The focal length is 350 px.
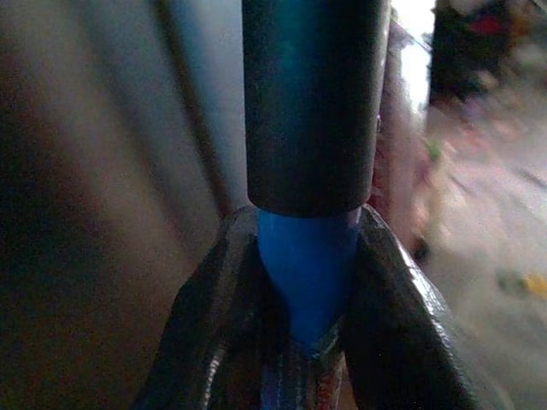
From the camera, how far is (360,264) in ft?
0.229

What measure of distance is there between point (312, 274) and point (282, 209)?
0.56 inches

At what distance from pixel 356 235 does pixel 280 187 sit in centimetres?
1.9

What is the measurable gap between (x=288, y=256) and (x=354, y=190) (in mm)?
17

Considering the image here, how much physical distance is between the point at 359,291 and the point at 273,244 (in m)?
0.020

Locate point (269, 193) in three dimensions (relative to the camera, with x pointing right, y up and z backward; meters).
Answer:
(-0.001, 0.001, -0.062)

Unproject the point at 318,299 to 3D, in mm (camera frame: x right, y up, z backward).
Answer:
(9, -19, -68)

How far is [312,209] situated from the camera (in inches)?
2.37

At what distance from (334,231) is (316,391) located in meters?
0.041

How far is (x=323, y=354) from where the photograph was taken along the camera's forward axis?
0.076m

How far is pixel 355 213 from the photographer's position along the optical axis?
0.065 m

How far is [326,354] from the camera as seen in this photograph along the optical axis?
0.249 ft

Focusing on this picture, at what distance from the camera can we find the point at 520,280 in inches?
41.99

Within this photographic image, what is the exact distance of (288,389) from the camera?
0.079m

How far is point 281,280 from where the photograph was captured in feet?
0.221

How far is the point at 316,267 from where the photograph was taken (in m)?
0.065

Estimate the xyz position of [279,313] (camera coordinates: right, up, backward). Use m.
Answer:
(0.001, -0.023, -0.072)

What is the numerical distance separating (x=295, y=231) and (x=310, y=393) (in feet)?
0.137
